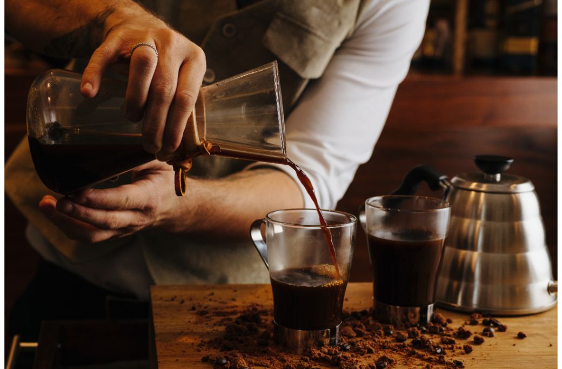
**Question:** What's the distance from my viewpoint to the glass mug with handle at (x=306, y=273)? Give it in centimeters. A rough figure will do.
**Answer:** 83cm

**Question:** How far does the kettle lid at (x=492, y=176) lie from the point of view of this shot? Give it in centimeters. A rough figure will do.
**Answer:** 95cm

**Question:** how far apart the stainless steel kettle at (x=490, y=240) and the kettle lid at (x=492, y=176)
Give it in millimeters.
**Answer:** 65mm

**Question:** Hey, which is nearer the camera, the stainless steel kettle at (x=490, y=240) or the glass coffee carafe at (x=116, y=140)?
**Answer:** the glass coffee carafe

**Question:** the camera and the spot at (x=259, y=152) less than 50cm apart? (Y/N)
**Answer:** N

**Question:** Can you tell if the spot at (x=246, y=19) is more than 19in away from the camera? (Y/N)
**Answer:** Y

